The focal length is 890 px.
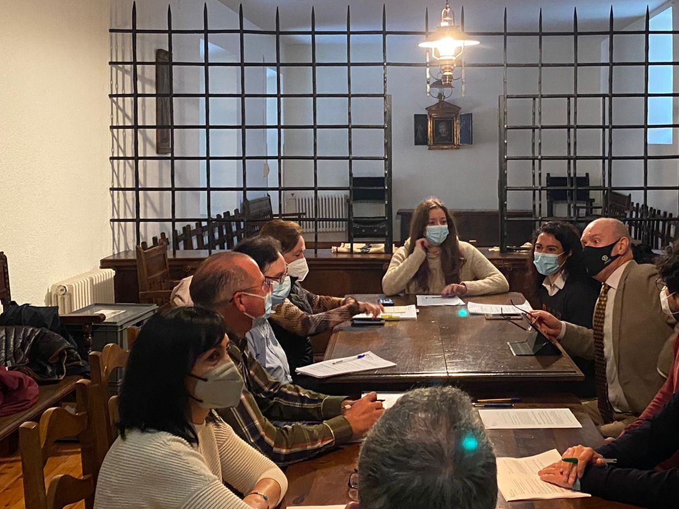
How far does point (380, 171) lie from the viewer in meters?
13.9

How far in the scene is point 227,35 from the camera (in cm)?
1116

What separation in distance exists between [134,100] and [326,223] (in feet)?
27.8

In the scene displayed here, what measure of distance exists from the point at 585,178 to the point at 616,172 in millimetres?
698

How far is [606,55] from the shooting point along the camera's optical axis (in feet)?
43.0

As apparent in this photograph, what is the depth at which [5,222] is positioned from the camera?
16.6ft

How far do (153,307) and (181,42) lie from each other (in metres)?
3.88

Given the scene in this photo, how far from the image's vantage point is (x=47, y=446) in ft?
7.21

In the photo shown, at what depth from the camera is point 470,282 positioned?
16.9 feet

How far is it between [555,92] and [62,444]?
1028 centimetres

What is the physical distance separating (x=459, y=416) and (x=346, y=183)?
1216 centimetres

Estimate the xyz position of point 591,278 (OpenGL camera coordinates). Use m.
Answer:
(1.24, -0.12, -4.28)

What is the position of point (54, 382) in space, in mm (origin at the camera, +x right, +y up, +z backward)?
(-1360, -607, -4590)

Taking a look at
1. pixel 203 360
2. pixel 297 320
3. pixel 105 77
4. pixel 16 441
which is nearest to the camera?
pixel 203 360

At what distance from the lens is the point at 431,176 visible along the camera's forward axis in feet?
45.9

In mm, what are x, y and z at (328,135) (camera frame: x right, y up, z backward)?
(-166, 1877, -13989)

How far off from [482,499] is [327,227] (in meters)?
13.5

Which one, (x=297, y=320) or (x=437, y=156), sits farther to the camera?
(x=437, y=156)

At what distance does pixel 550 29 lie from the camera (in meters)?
12.1

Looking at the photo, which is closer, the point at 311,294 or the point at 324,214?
the point at 311,294

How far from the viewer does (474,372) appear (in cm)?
328

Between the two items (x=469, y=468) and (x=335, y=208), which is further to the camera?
(x=335, y=208)

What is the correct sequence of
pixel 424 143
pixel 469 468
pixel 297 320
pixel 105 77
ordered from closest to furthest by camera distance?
pixel 469 468 < pixel 297 320 < pixel 105 77 < pixel 424 143
